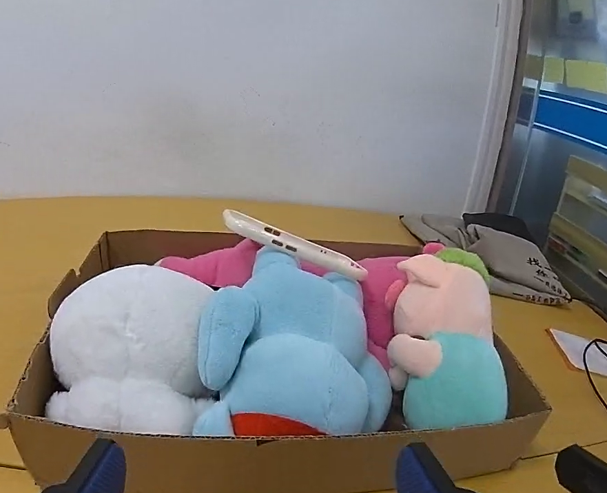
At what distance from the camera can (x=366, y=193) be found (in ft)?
3.337

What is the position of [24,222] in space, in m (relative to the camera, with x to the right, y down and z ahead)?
(-0.543, -0.070, 0.708)

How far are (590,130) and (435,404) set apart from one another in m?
0.821

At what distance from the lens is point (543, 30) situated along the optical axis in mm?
865

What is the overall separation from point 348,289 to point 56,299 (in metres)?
0.249

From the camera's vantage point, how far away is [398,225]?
37.76 inches

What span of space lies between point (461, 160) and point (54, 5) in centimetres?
102.9

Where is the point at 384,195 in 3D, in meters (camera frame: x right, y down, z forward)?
(0.199, -0.129, 1.025)

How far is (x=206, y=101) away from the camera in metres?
0.878

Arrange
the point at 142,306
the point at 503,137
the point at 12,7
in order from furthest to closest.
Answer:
1. the point at 503,137
2. the point at 12,7
3. the point at 142,306

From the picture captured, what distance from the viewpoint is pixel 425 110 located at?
0.957 meters

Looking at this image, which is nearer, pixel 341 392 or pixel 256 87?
pixel 341 392

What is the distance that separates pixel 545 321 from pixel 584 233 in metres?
0.311

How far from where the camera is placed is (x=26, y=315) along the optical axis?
1.415 ft

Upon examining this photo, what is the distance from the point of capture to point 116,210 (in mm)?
818

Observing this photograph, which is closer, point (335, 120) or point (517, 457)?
point (517, 457)

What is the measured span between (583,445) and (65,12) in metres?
1.171

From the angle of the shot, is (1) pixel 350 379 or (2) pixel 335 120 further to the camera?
(2) pixel 335 120

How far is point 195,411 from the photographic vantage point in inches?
10.36

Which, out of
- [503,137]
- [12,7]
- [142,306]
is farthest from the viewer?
[503,137]

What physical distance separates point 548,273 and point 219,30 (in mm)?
831

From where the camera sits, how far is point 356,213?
99.1 centimetres

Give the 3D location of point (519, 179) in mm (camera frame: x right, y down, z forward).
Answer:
(570, -198, 1012)
